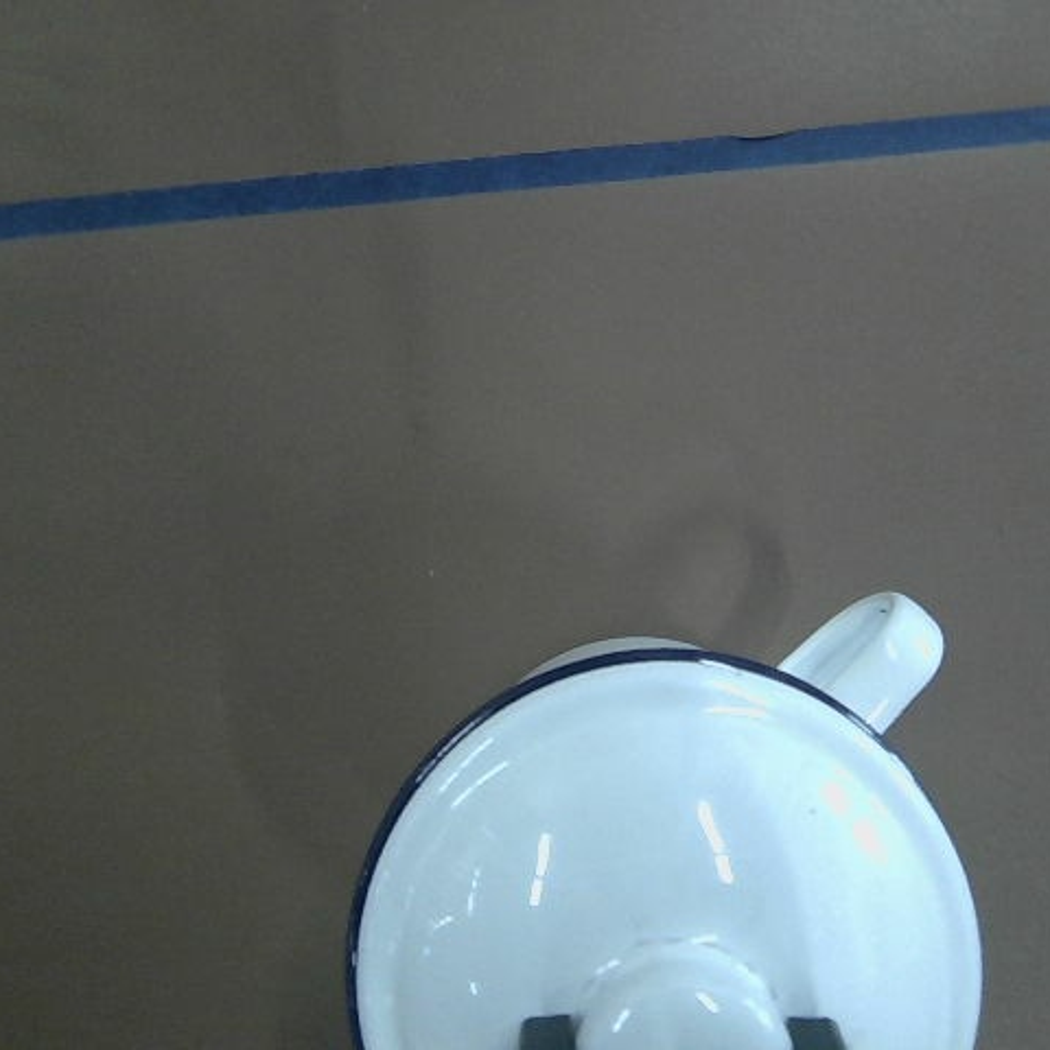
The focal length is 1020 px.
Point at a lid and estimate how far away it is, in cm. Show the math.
Location: (635, 836)
Opposite edges: (372, 849), (952, 849)
Span in the image = 952 - 372 = 580 px
Actual span ≈ 10.0 cm
Depth = focal length * actual span / span in the image = 1020 * 10.0 / 580 = 17.6 cm
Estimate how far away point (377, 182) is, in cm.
27.6
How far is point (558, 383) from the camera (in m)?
0.28
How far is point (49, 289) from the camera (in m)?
0.27
